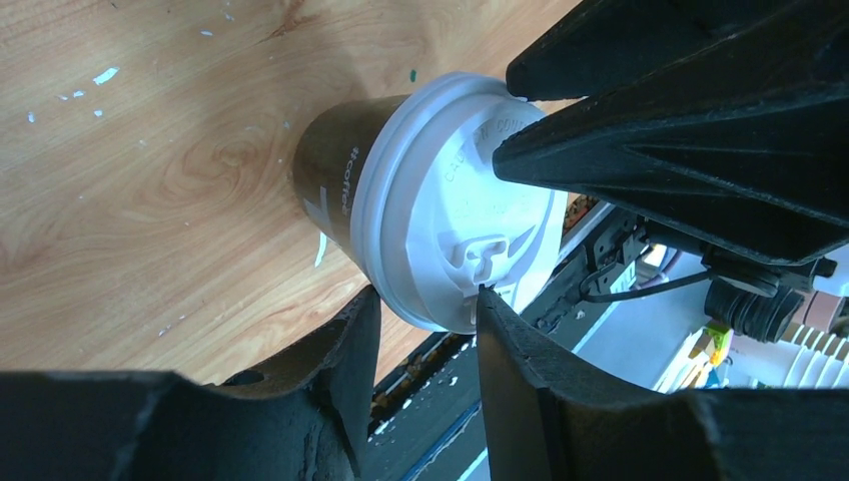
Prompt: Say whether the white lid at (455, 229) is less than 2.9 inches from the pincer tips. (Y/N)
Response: Y

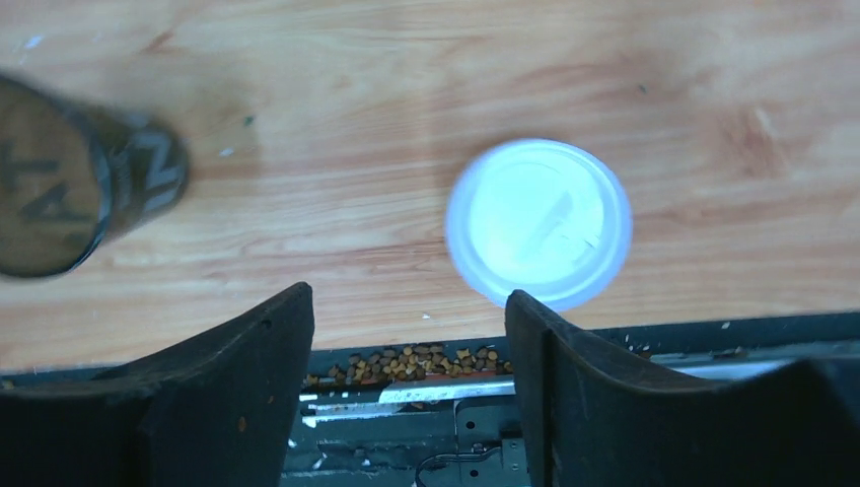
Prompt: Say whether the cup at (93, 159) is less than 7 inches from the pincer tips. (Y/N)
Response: Y

